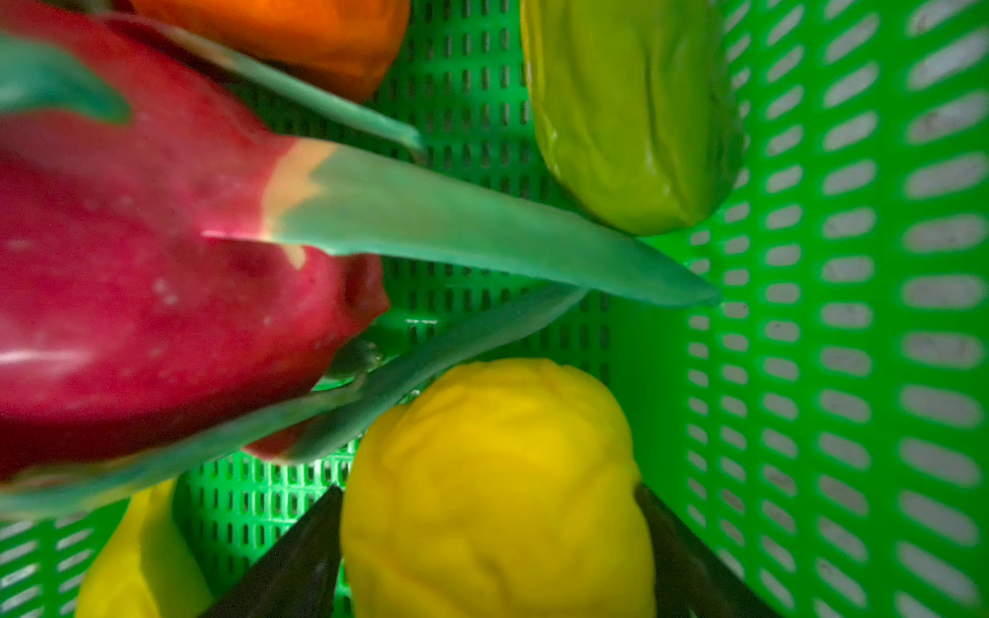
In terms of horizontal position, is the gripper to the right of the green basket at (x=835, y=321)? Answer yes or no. No.
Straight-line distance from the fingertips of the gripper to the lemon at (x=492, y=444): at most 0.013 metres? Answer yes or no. No.
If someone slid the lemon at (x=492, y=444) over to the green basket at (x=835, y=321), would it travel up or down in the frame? Up.
